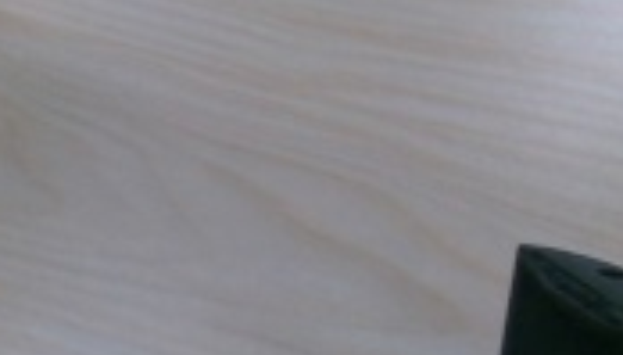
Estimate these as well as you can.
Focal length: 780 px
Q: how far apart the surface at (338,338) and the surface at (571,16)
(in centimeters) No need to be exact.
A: About 12 cm, straight-line.
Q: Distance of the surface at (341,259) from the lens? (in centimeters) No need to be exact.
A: I'd estimate 18 cm.
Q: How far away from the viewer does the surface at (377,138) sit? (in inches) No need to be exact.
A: I'd say 8 in.
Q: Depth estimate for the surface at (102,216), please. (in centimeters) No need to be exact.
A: That's 18 cm.
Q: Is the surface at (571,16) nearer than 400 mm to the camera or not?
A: yes
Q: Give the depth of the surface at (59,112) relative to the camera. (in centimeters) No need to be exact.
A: Around 20 cm.
